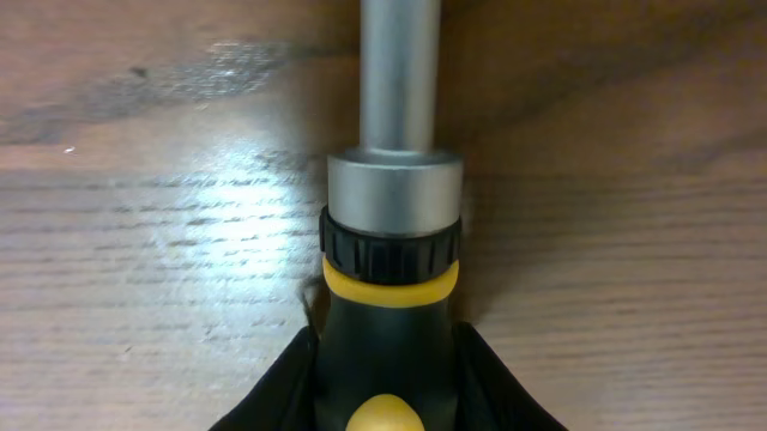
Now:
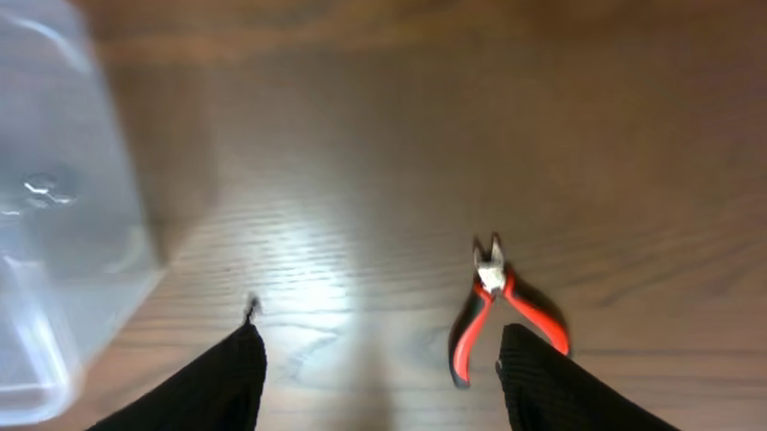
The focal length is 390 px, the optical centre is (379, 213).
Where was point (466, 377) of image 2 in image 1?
out of view
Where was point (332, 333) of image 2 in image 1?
out of view
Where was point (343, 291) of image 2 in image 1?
out of view
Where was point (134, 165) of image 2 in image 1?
out of view
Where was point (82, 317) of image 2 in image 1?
out of view
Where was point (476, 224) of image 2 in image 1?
out of view
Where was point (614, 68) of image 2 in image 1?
[629, 280]
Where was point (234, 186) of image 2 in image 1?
out of view
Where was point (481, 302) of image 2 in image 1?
out of view
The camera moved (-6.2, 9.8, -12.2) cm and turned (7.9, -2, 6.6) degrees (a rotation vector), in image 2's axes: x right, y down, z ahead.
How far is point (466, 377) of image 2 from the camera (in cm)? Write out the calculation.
In image 1: out of view, so can't triangulate
Depth by eye ~ 26.9 cm
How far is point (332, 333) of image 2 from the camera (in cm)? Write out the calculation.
In image 1: out of view, so can't triangulate
Depth by eye ~ 26.7 cm
